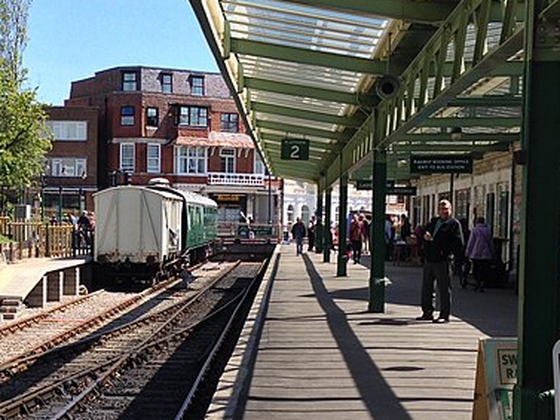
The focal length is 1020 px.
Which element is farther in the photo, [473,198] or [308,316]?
[473,198]

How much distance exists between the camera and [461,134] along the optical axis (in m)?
22.5

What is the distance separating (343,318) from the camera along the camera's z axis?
16.7m

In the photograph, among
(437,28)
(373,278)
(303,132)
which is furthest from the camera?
(303,132)

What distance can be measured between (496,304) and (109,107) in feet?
189

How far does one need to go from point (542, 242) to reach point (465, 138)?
16974 millimetres

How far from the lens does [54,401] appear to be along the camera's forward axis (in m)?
12.5

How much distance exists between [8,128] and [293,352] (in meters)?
31.8

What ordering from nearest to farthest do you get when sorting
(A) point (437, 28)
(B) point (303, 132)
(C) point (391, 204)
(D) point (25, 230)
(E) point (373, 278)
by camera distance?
(A) point (437, 28) → (E) point (373, 278) → (B) point (303, 132) → (D) point (25, 230) → (C) point (391, 204)

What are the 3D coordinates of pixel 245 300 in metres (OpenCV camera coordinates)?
(-0.91, 2.40, 27.07)

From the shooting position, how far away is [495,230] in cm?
2665

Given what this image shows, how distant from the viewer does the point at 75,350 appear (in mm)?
17233

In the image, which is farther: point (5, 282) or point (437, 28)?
point (5, 282)

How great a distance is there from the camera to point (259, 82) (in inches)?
657

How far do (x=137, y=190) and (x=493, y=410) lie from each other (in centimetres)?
2560

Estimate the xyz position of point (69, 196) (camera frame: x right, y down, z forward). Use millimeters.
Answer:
(-15065, -992, 72085)

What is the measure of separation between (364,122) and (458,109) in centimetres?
177

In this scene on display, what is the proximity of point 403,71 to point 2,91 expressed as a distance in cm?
3125

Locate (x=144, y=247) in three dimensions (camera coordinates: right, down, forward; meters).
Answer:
(-4.17, 1.14, 31.33)

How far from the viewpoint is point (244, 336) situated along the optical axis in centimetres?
1504

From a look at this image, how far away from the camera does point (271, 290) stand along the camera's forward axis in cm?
2375

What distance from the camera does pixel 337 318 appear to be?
1670 cm

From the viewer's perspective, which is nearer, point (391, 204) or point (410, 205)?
point (410, 205)
